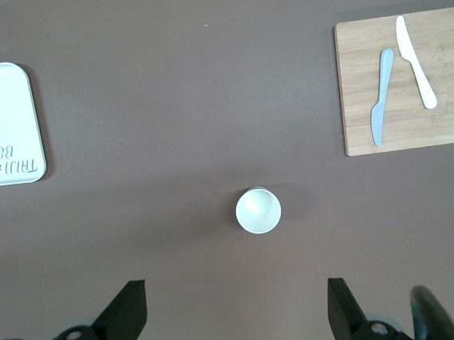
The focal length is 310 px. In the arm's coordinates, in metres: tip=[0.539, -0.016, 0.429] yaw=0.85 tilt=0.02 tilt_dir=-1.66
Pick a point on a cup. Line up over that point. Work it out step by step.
Cup: pixel (258, 207)
Going straight down, the gripper lands at: (253, 173)
Error right in the image ≈ 0.008 m
Error up in the image ≈ -0.050 m
Image right, in the arm's axes = (cos(yaw), sin(yaw)) = (cos(0.85), sin(0.85)) = (0.660, 0.751)
Image up, in the arm's axes = (-sin(yaw), cos(yaw)) = (-0.751, 0.660)
Move = error right * image right + error up * image up = 0.008 * (0.660, 0.751) + (-0.050) * (-0.751, 0.660) = (0.043, -0.027) m
Goal = tip + move = (0.539, -0.016) + (0.043, -0.027) = (0.582, -0.043) m
Distance to move = sqrt(0.043^2 + (-0.027)^2) = 0.051 m
Lined up before the move (within 0.02 m)? 0.051 >= 0.02, so no
